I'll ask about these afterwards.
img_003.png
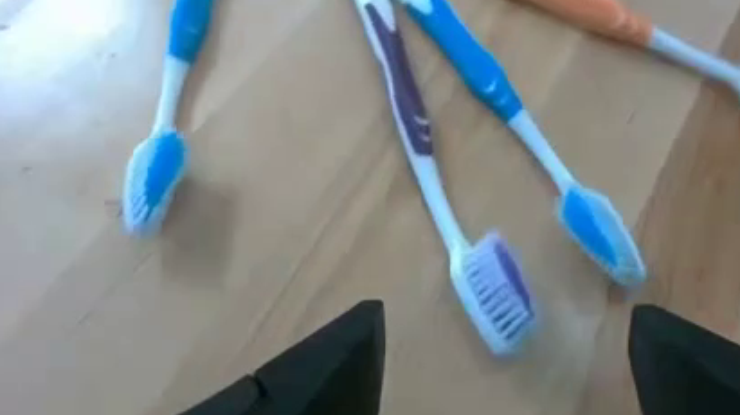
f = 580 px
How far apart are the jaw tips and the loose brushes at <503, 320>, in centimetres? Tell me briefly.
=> Close to 4.4 cm.
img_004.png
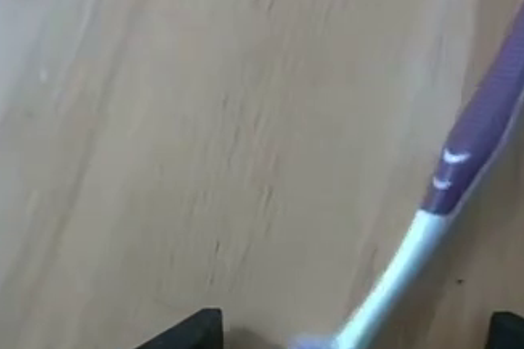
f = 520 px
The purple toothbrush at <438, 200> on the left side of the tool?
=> No
